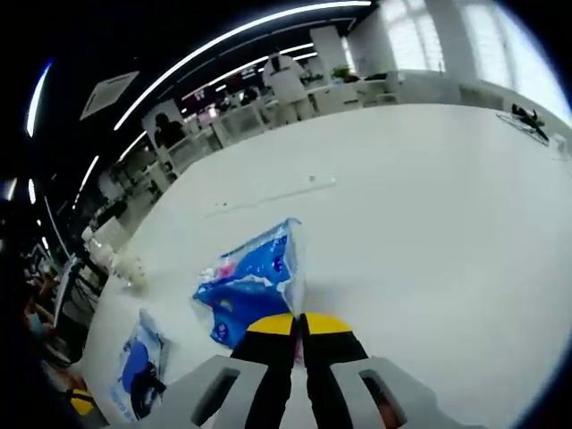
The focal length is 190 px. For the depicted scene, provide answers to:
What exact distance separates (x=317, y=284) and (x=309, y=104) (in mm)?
2846

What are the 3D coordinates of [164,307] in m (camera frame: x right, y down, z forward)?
(-0.220, 0.142, 0.237)

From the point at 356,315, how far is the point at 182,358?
0.727 ft

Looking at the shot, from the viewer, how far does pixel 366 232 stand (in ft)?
0.754

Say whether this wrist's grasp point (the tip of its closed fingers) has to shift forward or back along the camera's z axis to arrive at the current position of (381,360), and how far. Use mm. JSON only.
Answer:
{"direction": "back", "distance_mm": 76}

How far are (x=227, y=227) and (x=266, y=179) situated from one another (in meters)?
0.159

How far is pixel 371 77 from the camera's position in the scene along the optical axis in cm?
233.1

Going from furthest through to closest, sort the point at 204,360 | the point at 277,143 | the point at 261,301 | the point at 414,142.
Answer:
1. the point at 277,143
2. the point at 414,142
3. the point at 204,360
4. the point at 261,301

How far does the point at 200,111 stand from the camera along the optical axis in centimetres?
271.5

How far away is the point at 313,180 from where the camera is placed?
1.184ft

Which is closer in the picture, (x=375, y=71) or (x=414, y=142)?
(x=414, y=142)

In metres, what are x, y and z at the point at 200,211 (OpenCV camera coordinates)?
(-0.240, -0.030, 0.437)

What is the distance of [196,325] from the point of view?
201 millimetres

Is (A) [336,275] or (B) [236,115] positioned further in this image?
(B) [236,115]

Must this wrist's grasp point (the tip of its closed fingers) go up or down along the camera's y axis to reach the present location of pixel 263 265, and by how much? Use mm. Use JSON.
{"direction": "up", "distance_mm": 26}

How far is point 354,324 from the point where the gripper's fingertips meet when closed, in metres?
0.066

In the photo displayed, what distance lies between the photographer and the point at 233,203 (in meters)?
0.399

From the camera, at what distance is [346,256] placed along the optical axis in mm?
216

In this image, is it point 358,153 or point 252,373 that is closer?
point 252,373

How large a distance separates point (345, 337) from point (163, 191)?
4491 mm

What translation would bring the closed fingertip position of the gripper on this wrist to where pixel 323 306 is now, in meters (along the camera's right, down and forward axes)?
(0.017, 0.030, 0.052)

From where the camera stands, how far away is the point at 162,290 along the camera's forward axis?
268 mm

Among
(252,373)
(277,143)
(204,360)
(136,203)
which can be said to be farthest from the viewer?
(136,203)

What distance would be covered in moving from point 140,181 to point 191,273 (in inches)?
189.96

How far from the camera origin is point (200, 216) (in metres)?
0.412

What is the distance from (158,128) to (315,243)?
3405 mm

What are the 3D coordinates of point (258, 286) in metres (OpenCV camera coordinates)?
(-0.024, 0.042, 0.120)
